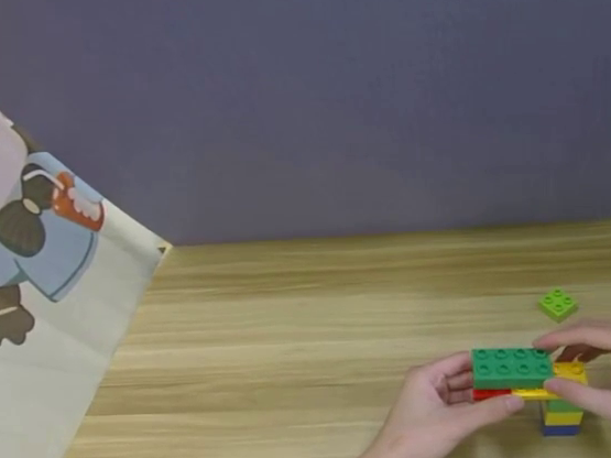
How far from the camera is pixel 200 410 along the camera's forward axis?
0.616 m

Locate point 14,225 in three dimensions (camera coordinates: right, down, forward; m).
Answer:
(-0.291, -0.003, 0.617)

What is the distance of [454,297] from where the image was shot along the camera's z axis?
61.2 cm

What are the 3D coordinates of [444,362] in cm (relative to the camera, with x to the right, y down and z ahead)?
(11.8, 12.8, 42.5)

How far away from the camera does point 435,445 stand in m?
0.377

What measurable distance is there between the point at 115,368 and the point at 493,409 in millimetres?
488

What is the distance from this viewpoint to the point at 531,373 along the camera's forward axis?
14.83 inches

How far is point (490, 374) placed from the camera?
385 mm

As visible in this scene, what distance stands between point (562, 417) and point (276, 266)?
0.435 metres

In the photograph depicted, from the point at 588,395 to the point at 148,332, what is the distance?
1.824 ft

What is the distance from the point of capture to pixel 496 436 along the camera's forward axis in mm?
483

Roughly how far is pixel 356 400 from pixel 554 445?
215 millimetres

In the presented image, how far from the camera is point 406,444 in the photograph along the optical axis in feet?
1.255

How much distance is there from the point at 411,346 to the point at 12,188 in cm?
46.1

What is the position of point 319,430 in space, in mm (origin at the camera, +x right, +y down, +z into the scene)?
(15, 239, 556)

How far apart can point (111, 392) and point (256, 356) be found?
0.172m

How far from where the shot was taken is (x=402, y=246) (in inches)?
27.25

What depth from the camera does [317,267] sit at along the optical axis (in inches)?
28.32
